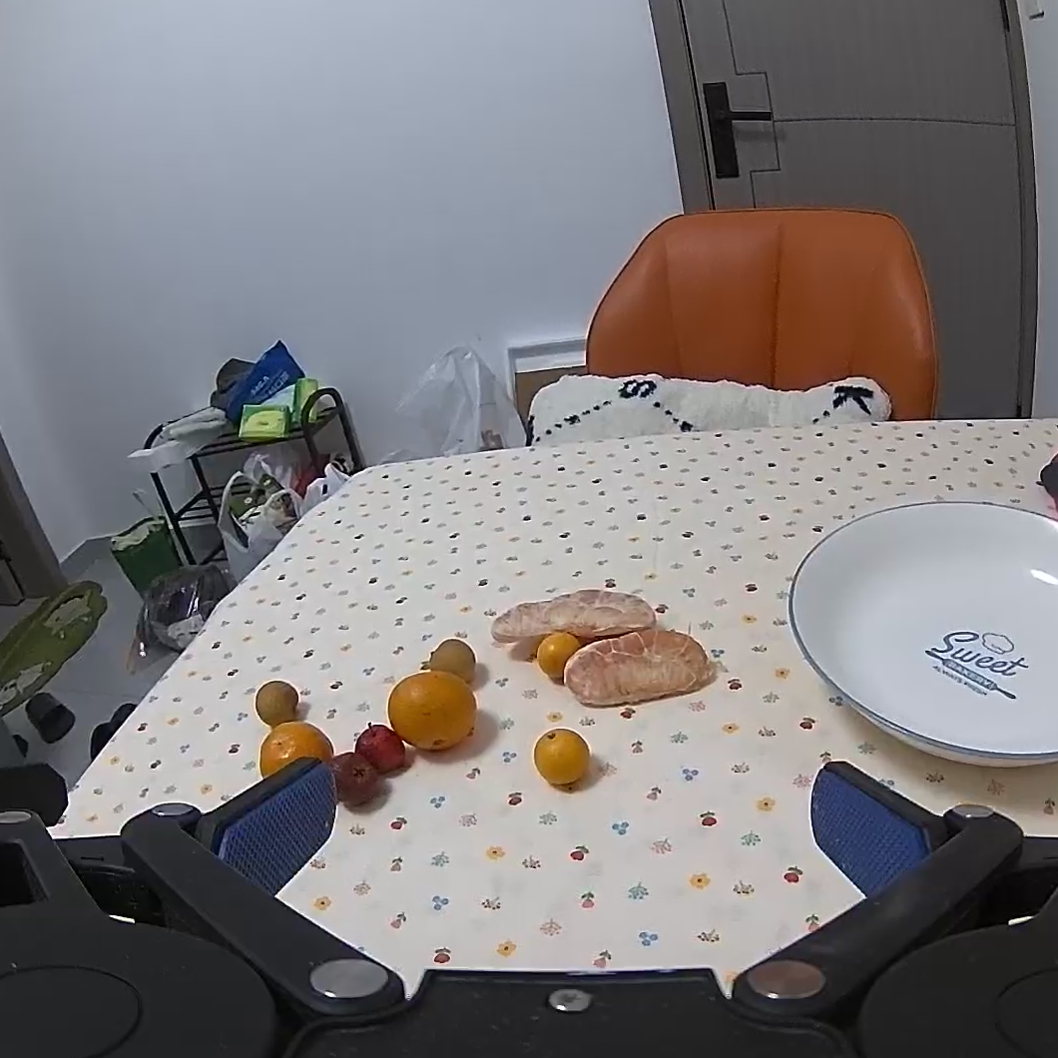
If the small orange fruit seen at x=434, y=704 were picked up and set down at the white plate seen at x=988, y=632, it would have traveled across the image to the right.
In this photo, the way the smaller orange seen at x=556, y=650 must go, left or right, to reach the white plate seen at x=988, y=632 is right.
